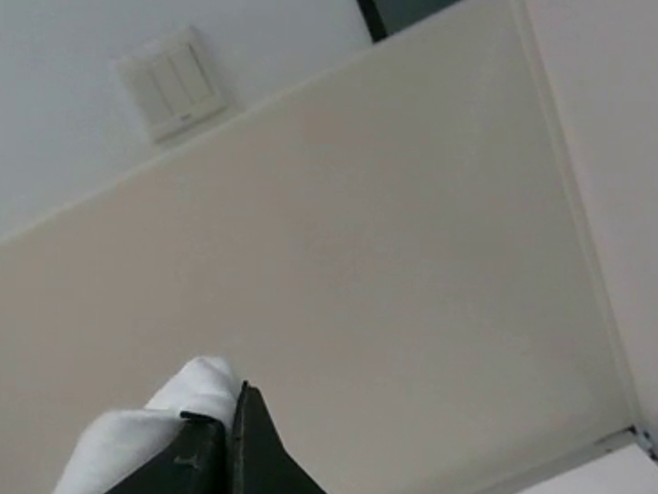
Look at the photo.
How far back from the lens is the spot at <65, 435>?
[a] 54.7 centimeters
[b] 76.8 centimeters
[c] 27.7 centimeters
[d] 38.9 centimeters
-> b
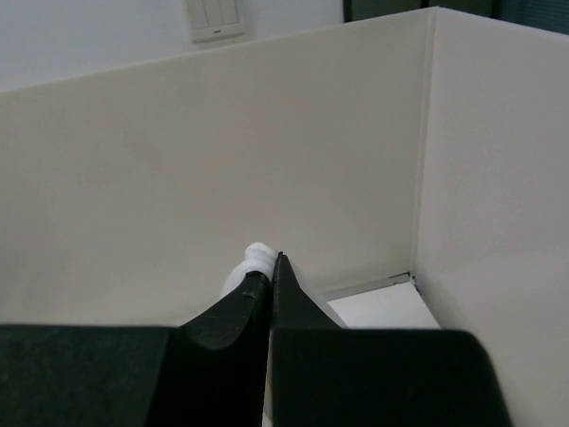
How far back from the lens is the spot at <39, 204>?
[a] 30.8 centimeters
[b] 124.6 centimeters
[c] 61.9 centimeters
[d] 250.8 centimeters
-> c
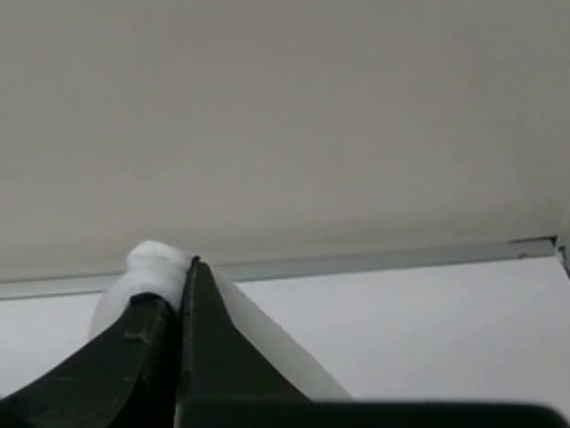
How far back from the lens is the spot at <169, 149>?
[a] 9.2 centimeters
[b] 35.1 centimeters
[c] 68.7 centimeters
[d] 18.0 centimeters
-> c
